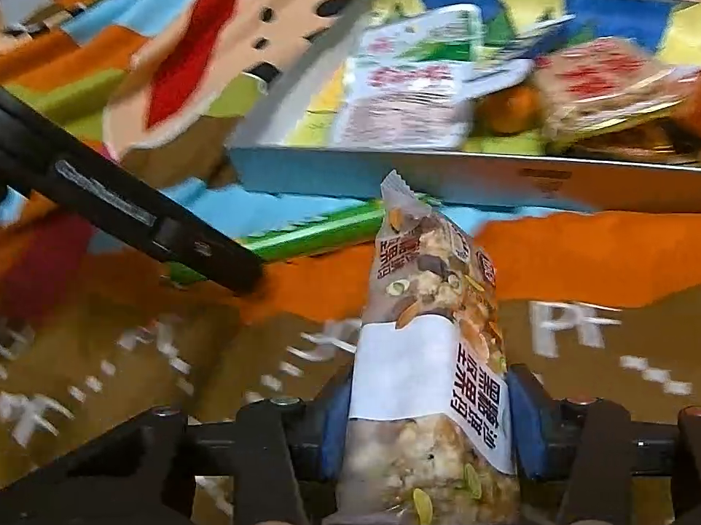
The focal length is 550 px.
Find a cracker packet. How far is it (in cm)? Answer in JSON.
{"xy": [428, 430], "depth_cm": 10.3}
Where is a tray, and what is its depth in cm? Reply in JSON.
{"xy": [267, 164], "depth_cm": 29.7}
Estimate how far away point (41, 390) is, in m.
0.162
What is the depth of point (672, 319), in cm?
19.1
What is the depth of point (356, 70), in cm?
37.5
